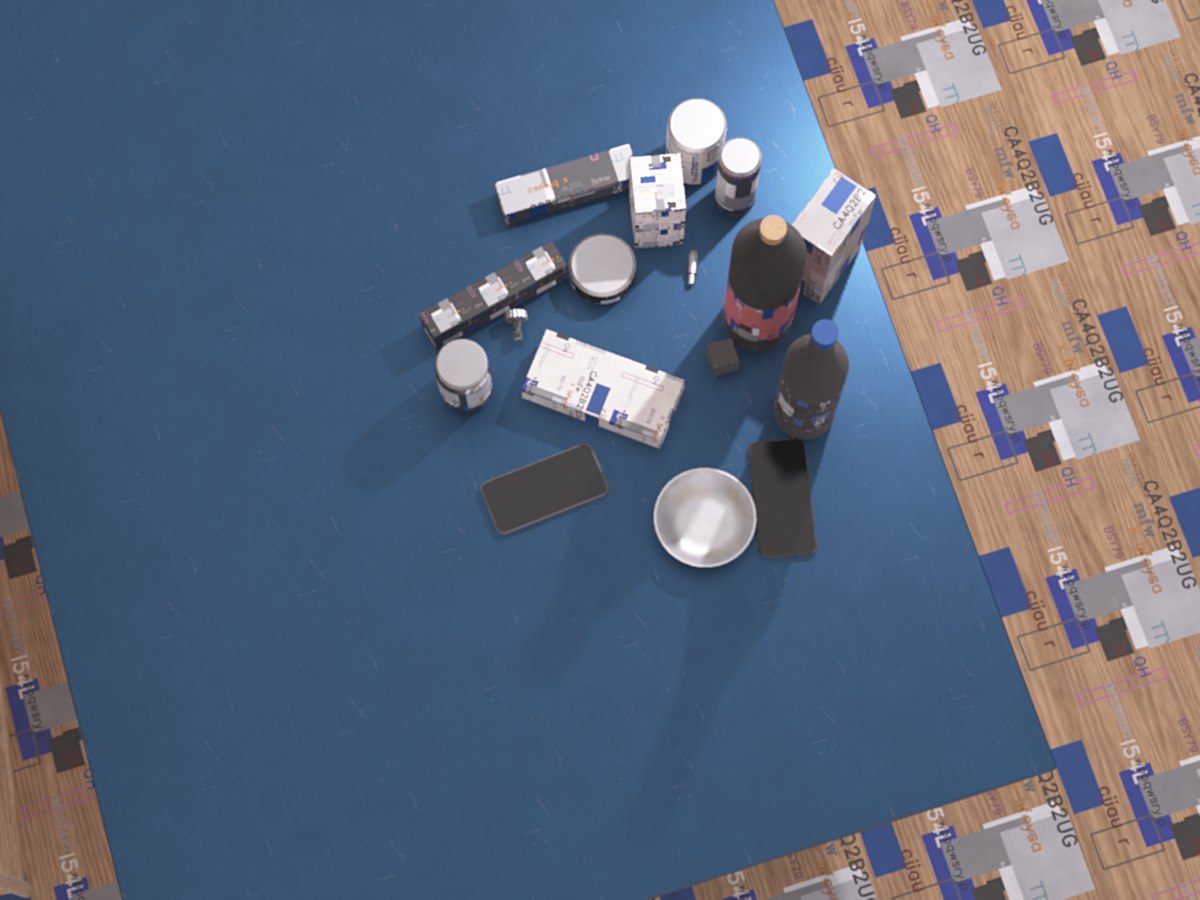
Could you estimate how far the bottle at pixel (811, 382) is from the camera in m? 2.64
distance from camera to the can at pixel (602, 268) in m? 2.86
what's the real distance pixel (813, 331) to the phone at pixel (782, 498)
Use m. 0.32
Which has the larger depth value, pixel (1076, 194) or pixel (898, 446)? pixel (1076, 194)
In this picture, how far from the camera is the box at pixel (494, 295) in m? 2.84
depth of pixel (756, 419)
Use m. 2.84
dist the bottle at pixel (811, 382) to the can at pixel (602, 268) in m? 0.36
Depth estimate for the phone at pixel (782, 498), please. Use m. 2.80
